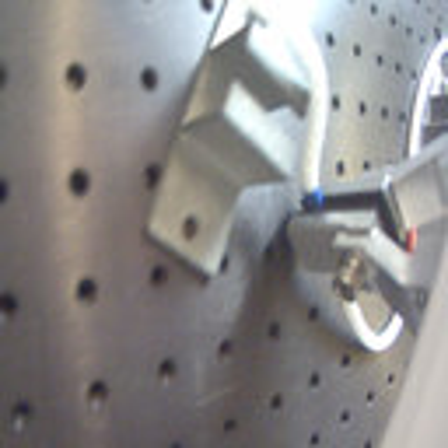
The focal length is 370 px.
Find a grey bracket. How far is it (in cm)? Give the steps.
Location: (229, 141)
Edges: (178, 129), (293, 172)
Size in pixels = sqrt((293 - 178)^2 + (172 - 129)^2) = 123 px
Real size ≈ 3.8 cm
Depth = focal length * real size / size in pixels = 370 * 3.8 / 123 = 11.4 cm
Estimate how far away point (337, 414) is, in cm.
17.1
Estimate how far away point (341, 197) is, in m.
0.124
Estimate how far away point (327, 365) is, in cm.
16.5
